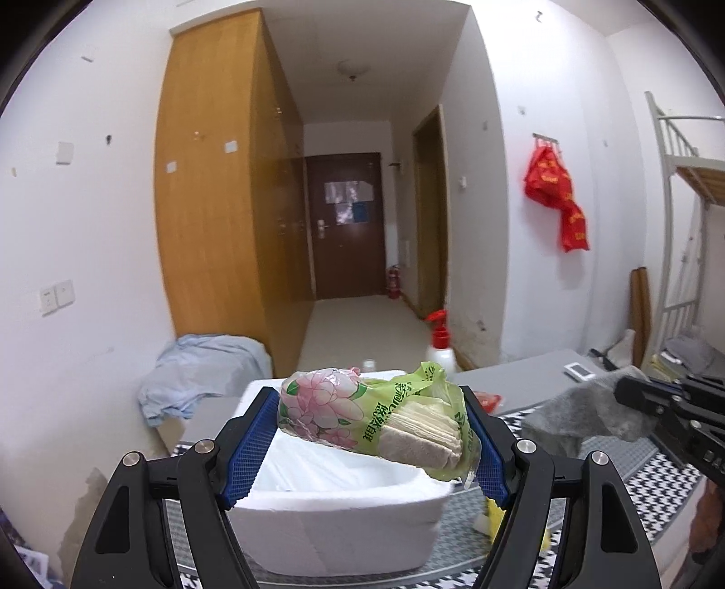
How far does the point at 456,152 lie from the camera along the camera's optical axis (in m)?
1.625

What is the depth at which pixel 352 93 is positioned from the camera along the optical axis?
2.316 meters

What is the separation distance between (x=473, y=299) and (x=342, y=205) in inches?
97.90

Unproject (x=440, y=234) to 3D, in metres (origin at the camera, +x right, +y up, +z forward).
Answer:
(0.744, 0.789, 2.584)

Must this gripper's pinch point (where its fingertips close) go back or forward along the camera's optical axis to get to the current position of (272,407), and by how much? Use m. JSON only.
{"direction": "back", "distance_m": 0.026}

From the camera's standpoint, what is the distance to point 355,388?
3.91 inches

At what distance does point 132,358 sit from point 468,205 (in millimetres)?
2066

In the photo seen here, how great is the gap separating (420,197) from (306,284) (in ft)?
5.191

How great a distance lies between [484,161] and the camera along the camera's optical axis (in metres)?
1.327

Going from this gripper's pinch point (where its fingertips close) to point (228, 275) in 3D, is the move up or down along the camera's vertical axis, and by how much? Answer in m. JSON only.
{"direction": "up", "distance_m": 0.233}

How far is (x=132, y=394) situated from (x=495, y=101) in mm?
2271

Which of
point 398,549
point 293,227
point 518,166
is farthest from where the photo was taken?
point 293,227

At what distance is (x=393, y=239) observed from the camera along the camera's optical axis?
376.6 cm

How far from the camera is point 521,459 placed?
66 millimetres

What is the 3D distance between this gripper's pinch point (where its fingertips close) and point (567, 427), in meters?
0.156

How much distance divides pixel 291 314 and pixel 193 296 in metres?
0.868

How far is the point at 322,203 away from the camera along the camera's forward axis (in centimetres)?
351.6

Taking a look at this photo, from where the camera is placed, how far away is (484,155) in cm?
130.4

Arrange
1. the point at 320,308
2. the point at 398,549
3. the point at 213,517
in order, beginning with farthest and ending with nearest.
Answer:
1. the point at 320,308
2. the point at 398,549
3. the point at 213,517

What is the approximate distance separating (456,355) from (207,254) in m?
1.832

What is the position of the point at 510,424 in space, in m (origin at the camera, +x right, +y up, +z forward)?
(0.249, -0.186, 0.403)

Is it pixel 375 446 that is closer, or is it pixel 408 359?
pixel 375 446

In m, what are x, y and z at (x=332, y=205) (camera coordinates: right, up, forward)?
(-0.433, 1.469, 3.541)

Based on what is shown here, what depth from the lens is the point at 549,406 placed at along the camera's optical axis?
0.171 meters

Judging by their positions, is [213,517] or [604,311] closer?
[213,517]

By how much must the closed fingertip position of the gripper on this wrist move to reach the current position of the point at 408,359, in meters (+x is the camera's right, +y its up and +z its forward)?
(0.348, -0.320, 2.043)

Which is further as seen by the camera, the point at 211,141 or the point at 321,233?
the point at 321,233
